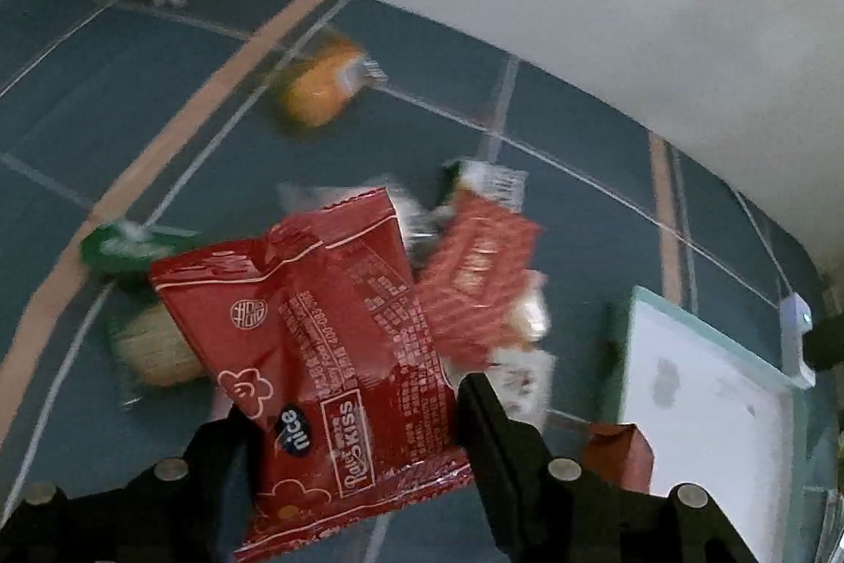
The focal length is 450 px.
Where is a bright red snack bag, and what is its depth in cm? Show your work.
Location: (305, 322)
Opposite edges: (234, 401), (430, 338)
Size in the image = √((430 − 234)² + (401 − 338)²) = 206 px
Actual size ≈ 4.6 cm
Distance = focal length × actual size / size in the image = 450 × 4.6 / 206 = 10.0 cm
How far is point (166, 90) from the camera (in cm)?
33.4
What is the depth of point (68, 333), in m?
0.228
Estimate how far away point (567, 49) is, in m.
0.433
